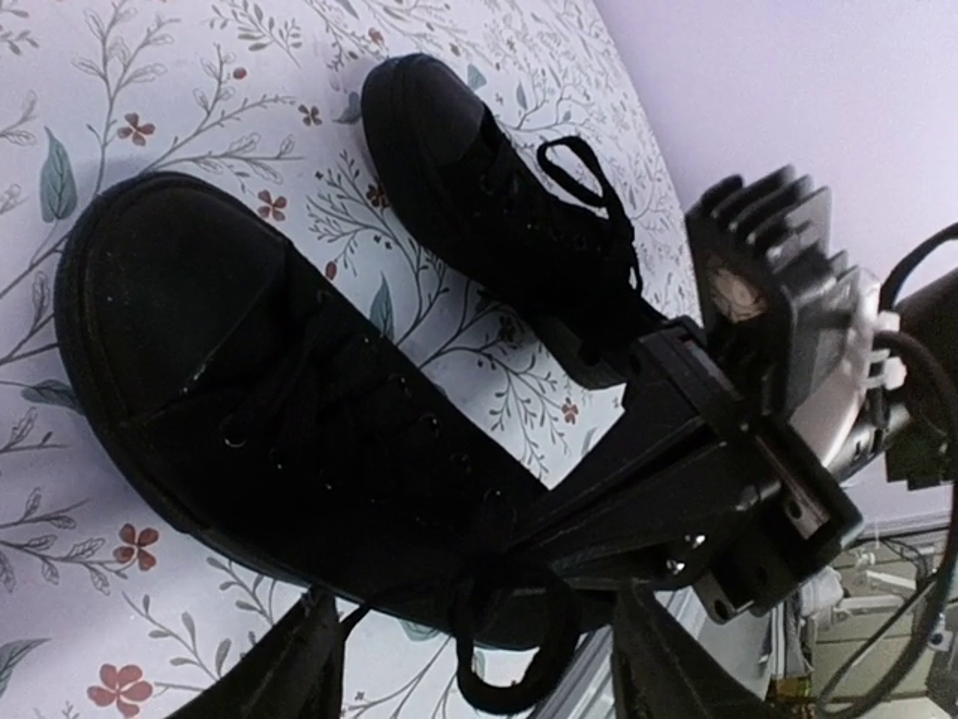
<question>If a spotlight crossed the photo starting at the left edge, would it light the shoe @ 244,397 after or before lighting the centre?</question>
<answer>before</answer>
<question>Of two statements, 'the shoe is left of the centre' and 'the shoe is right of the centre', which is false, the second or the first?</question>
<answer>the second</answer>
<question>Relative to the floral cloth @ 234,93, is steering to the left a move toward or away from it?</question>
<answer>toward</answer>
